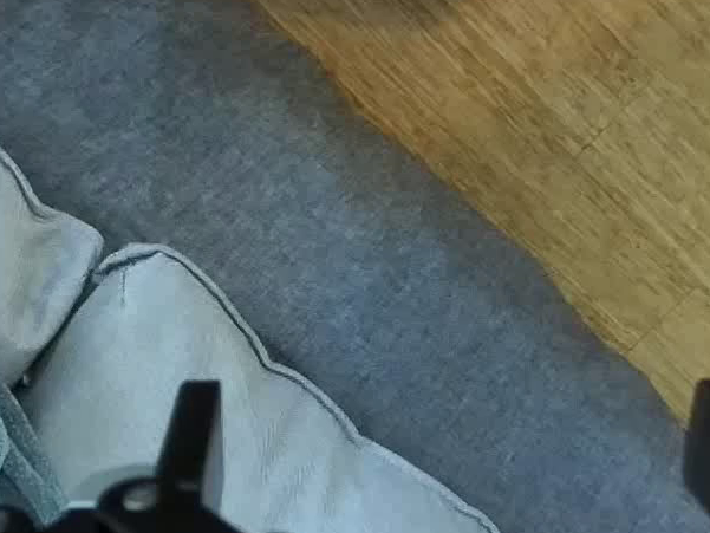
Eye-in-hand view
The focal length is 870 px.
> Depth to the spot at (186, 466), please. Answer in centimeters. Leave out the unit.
12.4
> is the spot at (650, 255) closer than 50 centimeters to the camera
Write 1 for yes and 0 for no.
0
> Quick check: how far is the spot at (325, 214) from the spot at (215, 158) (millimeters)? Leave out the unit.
74
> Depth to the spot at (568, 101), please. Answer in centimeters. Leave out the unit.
82.6
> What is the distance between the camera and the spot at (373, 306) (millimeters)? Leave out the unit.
529
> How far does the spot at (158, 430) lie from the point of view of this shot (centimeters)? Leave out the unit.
49.5
